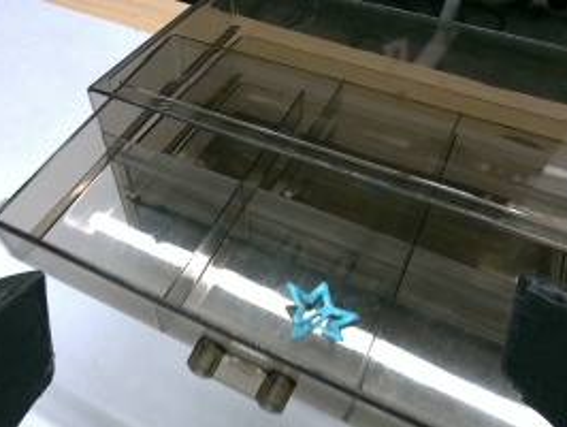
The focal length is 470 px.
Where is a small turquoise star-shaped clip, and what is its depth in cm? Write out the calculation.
Location: (327, 317)
Opposite edges: (321, 282), (324, 334)
Size in the image = sqrt((324 - 321)^2 + (334 - 282)^2) = 52 px
True size ≈ 2.1 cm
Distance = focal length * true size / size in the image = 470 * 2.1 / 52 = 19.0 cm
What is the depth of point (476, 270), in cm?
18.0
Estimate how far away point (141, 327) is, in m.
0.252
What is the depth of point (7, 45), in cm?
42.3
